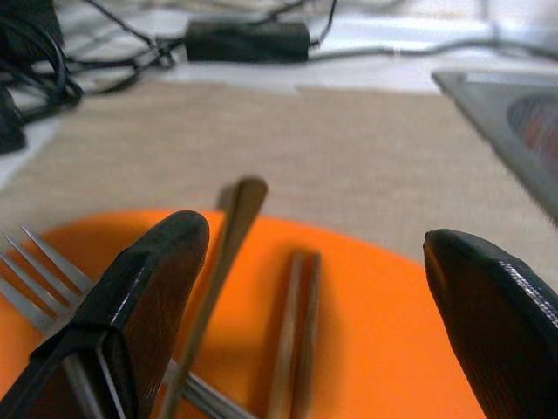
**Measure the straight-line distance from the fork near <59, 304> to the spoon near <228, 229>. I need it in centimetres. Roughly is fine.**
around 8 cm

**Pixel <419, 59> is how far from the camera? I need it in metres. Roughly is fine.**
around 0.43 m

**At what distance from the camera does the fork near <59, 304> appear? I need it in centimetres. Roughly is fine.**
around 15 cm

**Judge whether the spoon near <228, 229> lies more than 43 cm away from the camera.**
no

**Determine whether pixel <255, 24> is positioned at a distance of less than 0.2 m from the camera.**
no

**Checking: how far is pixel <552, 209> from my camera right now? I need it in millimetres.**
around 226 mm

